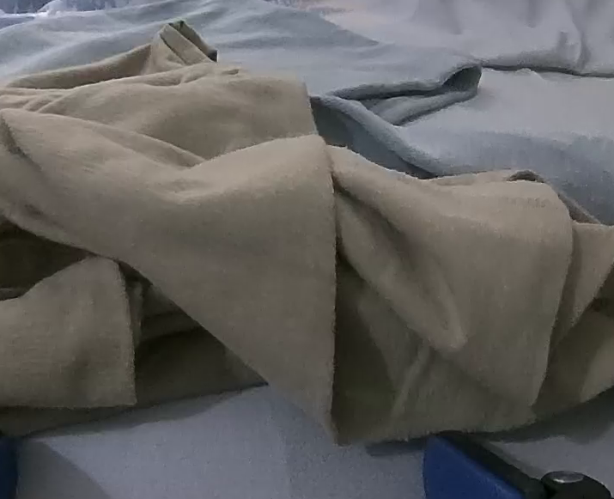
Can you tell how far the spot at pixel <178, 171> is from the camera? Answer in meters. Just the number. 0.152
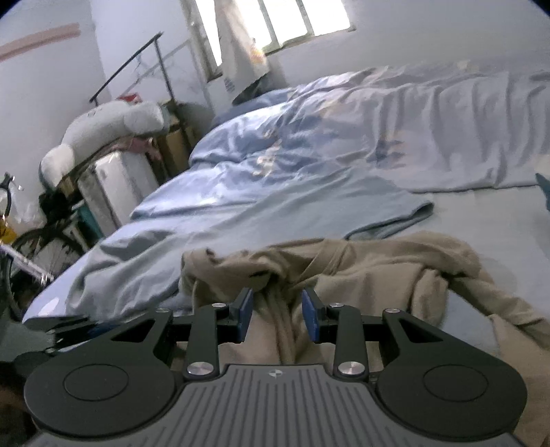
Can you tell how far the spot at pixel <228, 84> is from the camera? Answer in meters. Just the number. 1.192
